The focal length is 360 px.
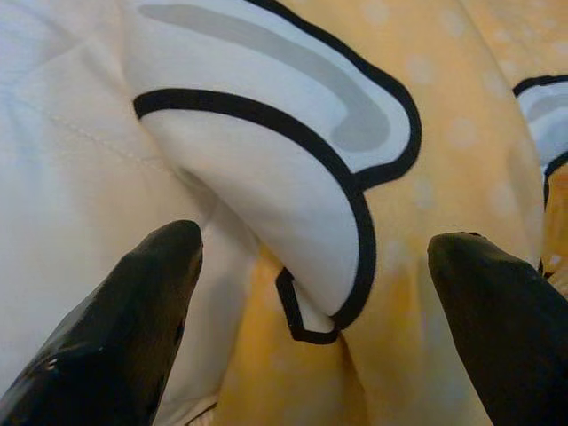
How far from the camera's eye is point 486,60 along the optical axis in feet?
0.464

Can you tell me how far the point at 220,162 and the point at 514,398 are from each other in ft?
0.282

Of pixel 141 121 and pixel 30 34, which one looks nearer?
pixel 141 121

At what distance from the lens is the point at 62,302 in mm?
125

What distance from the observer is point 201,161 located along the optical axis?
0.104 m

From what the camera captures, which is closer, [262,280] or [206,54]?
[206,54]

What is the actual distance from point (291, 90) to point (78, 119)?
0.093 metres

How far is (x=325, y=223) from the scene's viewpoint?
0.104 metres

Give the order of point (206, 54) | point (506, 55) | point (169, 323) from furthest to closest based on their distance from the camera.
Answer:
point (506, 55), point (206, 54), point (169, 323)

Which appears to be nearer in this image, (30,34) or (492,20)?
(30,34)

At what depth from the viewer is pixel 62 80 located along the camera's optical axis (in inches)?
5.90

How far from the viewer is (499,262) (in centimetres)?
7.6

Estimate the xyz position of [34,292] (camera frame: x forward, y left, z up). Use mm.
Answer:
(122, 87, -27)

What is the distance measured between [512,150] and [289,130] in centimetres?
8.8

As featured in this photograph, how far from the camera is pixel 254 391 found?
0.483ft

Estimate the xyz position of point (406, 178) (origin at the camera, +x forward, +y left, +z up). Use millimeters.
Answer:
(118, -39, 11)

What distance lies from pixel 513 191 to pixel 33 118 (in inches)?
7.26

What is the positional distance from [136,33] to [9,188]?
0.244 ft

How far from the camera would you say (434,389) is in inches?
4.54

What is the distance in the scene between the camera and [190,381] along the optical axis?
0.151 metres

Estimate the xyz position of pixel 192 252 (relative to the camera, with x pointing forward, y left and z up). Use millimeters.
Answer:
(93, 25, -10)

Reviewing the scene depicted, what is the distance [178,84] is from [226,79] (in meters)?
0.014

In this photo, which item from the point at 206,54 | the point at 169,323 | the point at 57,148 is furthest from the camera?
the point at 57,148
